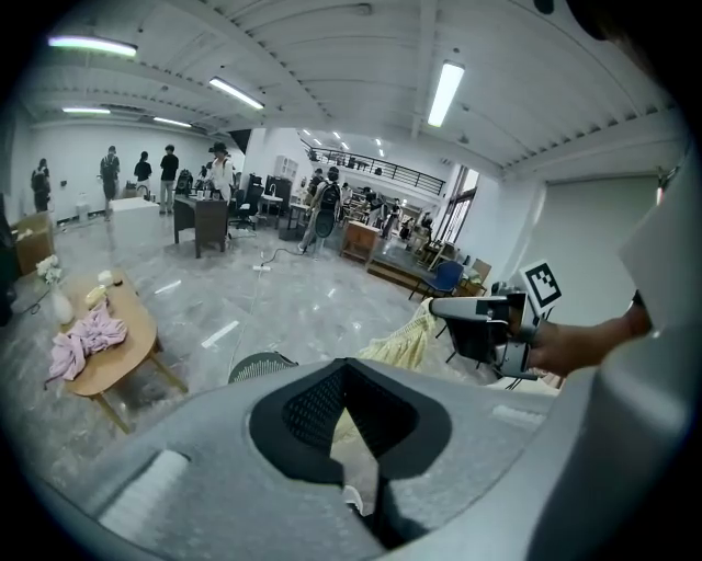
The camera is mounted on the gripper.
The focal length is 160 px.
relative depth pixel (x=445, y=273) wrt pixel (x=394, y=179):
-200 cm.
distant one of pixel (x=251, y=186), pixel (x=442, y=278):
Pixel (x=251, y=186).
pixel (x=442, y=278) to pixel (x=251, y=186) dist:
446 cm.
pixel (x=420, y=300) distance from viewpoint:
260 cm.
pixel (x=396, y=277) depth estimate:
297 cm.
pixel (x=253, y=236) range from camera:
308 cm.
